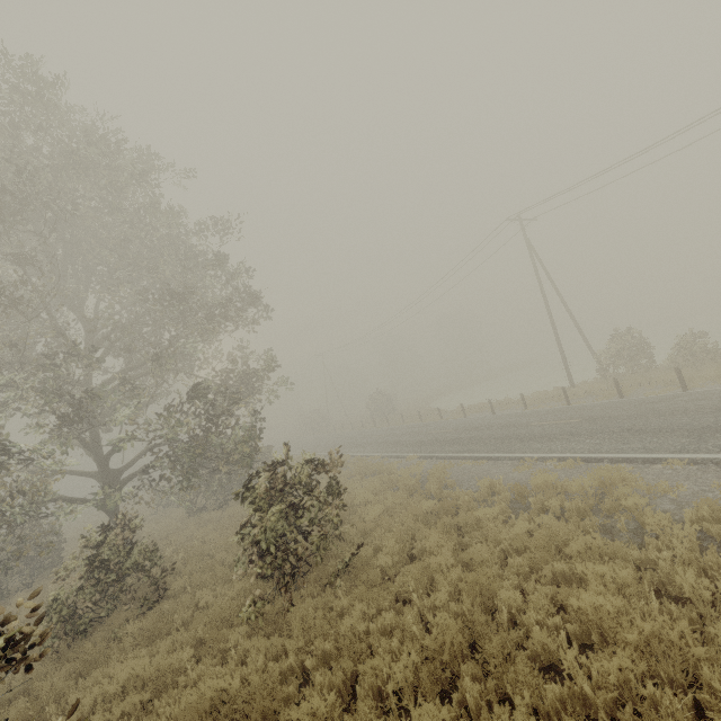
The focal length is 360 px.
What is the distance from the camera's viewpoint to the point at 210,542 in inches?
548

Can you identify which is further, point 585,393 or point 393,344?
point 393,344

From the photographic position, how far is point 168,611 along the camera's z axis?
8898mm

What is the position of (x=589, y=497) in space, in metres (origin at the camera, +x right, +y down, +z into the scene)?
(5.03, 3.00, 7.91)

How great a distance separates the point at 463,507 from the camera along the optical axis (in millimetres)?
9305

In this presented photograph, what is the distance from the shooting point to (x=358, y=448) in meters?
24.9

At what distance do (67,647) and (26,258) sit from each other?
1151 cm

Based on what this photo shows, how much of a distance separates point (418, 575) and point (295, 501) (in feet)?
9.54

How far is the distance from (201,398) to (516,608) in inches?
460

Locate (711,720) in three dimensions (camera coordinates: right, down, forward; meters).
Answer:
(3.39, 3.47, 3.48)

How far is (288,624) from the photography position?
670 cm

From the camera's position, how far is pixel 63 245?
14.8 meters

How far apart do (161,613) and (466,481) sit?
9275 millimetres

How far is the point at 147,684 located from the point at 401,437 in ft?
60.5

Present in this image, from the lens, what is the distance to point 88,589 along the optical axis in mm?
8938

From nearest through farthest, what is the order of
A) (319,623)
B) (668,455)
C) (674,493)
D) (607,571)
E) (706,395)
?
(607,571) < (319,623) < (674,493) < (668,455) < (706,395)

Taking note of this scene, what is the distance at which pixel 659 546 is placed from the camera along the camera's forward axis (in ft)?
19.3

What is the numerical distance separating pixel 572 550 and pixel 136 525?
11254 millimetres

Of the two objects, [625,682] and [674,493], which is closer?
[625,682]

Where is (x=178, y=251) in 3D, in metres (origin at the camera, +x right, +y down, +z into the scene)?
(-8.09, -4.83, 16.03)

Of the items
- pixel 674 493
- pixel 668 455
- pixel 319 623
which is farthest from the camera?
pixel 668 455

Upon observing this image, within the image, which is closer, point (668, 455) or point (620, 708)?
point (620, 708)
